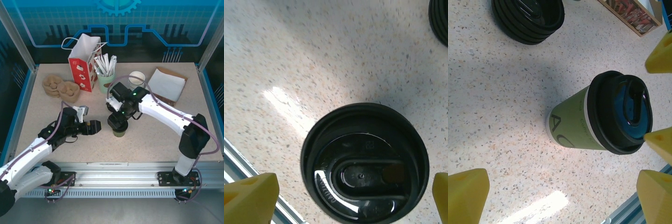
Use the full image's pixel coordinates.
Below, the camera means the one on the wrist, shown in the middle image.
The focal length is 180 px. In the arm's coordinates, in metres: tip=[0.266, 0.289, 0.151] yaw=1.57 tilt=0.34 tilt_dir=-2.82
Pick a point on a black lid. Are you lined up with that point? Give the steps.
Black lid: pixel (365, 161)
Where the gripper would land: (358, 165)
Error right in the picture: about 0.004 m
Error up in the picture: about 0.003 m
Picture right, in the arm's axes = (cos(yaw), sin(yaw)) = (cos(1.57), sin(1.57)) = (0.001, 1.000)
Picture up, in the arm's axes = (-sin(yaw), cos(yaw)) = (-1.000, 0.001)
Move = error right * picture right + error up * picture up = 0.004 * (0.001, 1.000) + 0.003 * (-1.000, 0.001) = (-0.003, 0.004) m
Goal = tip + move = (0.266, 0.289) + (-0.003, 0.004) = (0.263, 0.293) m
Length of the move = sqrt((-0.003)^2 + 0.004^2) = 0.005 m
Lined up (within 0.02 m)? 0.005 < 0.02, so yes
